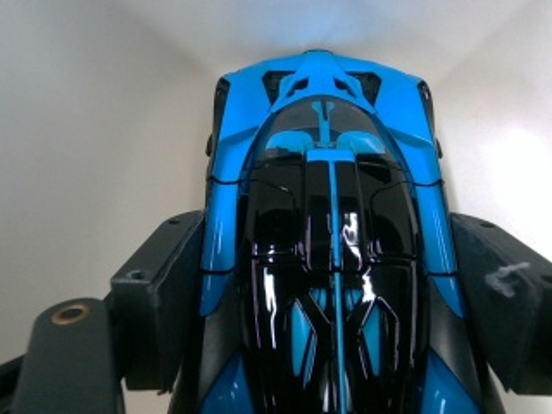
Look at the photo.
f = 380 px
(1) i need the depth for the surface at (x=228, y=307)
1: 0.122m 2: 0.081m
Solution: 2: 0.081m
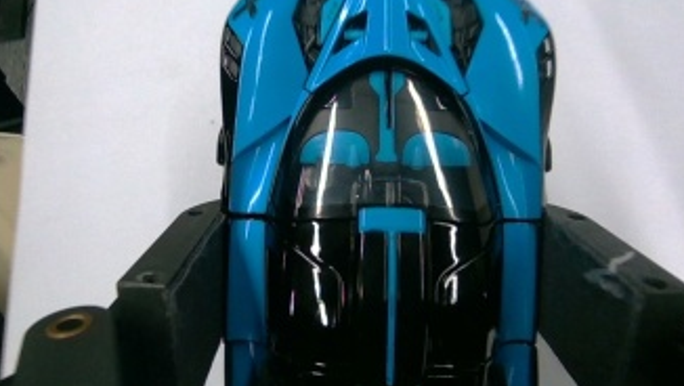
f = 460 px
(2) i need the depth for the blue-and-black toy car at (x=382, y=196)
1: 0.040m 2: 0.075m
Solution: 2: 0.075m
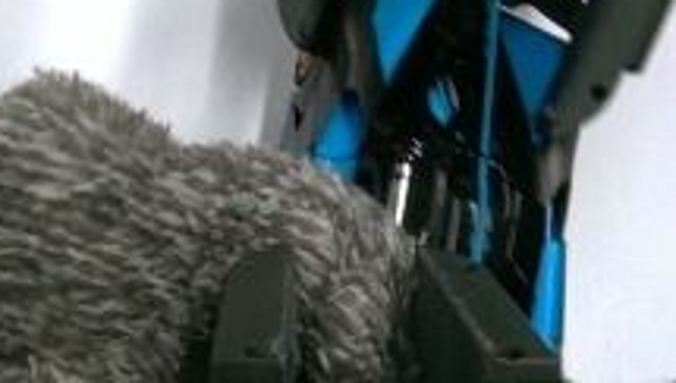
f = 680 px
(3) i need the depth for the grey fuzzy sock at (x=51, y=287)
1: 0.094m 2: 0.044m
Solution: 1: 0.094m
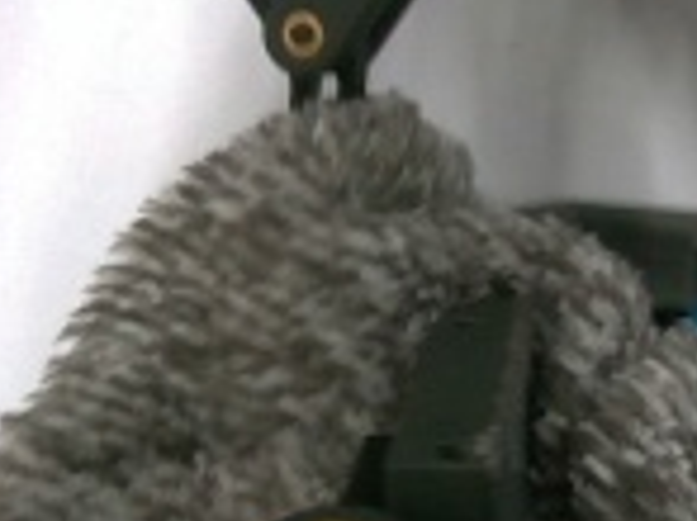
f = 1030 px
(4) i need the depth for the surface at (x=405, y=30)
1: 0.197m 2: 0.122m 3: 0.076m
Solution: 1: 0.197m
